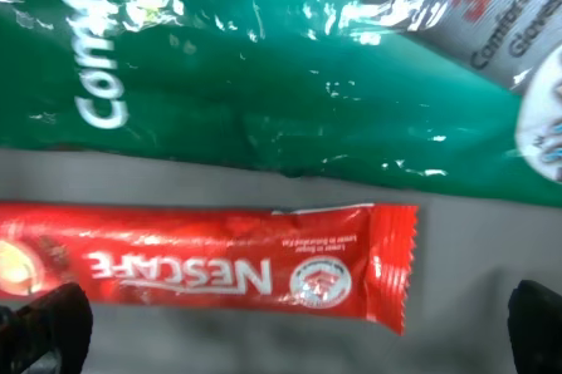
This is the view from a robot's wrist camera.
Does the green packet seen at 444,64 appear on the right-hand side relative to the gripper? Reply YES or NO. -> YES
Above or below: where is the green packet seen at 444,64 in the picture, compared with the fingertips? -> above
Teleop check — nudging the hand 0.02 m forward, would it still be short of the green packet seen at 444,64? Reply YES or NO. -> NO
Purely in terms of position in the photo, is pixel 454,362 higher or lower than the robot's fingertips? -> lower
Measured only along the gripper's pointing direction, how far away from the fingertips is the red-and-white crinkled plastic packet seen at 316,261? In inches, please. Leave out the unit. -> 0.2
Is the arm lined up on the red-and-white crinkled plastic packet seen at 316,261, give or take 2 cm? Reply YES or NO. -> YES
